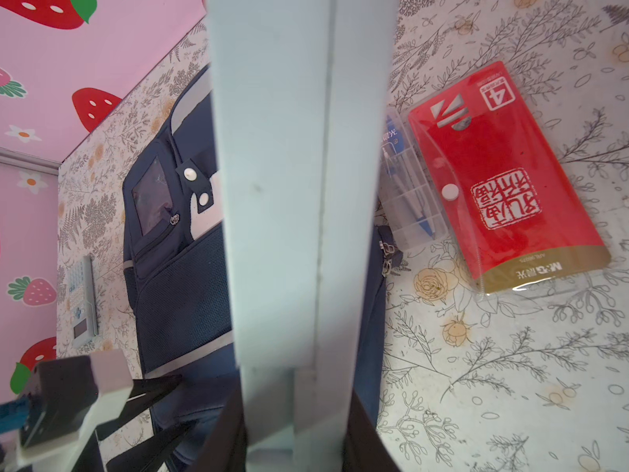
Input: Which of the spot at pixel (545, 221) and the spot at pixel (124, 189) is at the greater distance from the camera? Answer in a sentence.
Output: Between the spot at pixel (124, 189) and the spot at pixel (545, 221), the one that lies farther from the camera is the spot at pixel (124, 189).
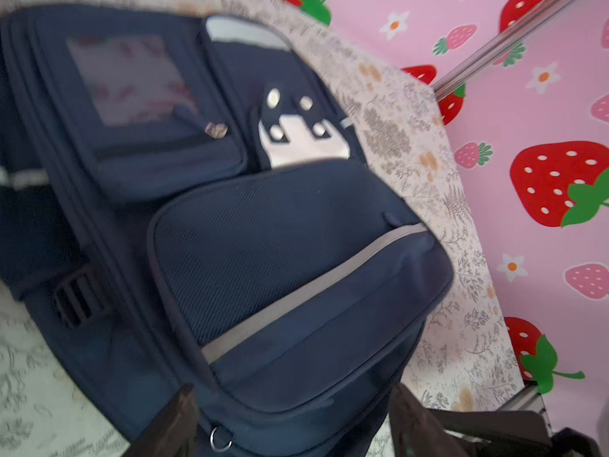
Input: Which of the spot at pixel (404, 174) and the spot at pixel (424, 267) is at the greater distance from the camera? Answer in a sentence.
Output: Between the spot at pixel (424, 267) and the spot at pixel (404, 174), the one that lies farther from the camera is the spot at pixel (404, 174).
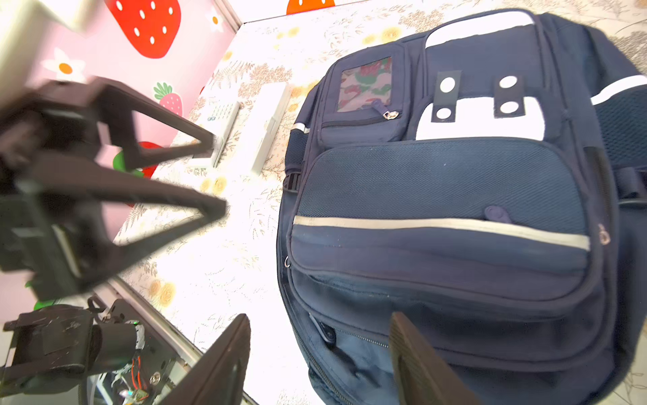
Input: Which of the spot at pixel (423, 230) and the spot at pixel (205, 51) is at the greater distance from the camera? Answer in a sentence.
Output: Between the spot at pixel (205, 51) and the spot at pixel (423, 230), the one that lies farther from the camera is the spot at pixel (205, 51).
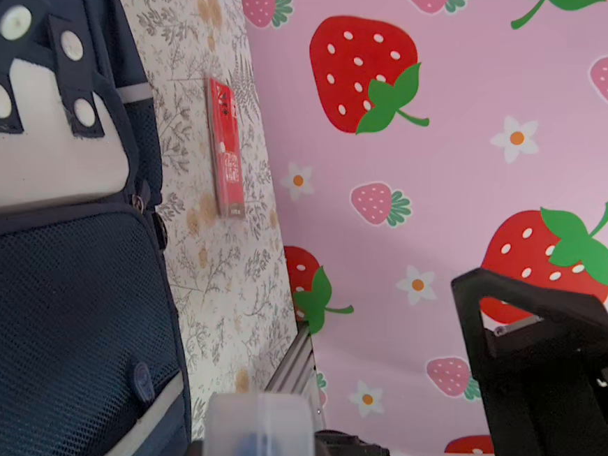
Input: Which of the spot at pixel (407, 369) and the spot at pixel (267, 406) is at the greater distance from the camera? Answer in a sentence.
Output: Between the spot at pixel (267, 406) and the spot at pixel (407, 369), the one that lies farther from the camera is the spot at pixel (407, 369).
